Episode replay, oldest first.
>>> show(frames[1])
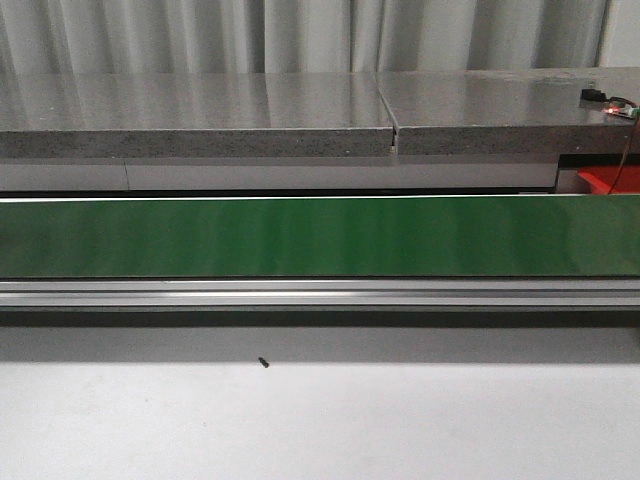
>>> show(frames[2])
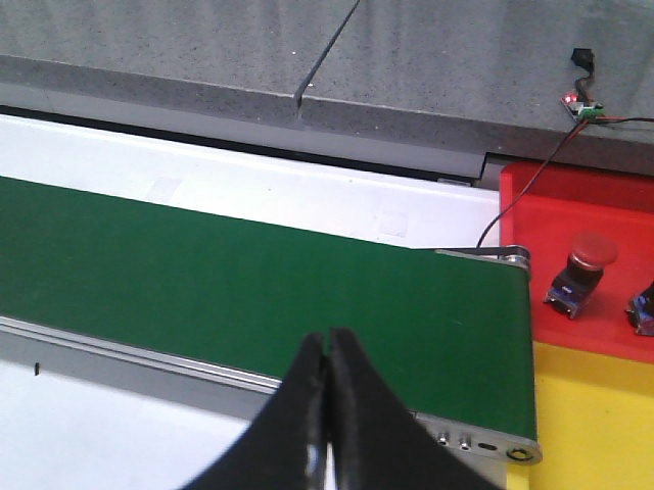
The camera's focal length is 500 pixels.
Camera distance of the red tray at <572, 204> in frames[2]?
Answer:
583 mm
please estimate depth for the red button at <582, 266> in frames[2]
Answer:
428 mm
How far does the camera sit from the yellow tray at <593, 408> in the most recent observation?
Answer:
402 mm
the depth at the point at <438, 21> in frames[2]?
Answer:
739 mm
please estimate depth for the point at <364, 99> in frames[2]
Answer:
573 mm
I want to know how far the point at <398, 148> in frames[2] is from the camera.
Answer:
604 mm
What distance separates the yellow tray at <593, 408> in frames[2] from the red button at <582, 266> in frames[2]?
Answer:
114 mm
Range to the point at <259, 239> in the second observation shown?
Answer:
441 mm
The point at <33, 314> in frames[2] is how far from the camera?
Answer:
383 mm
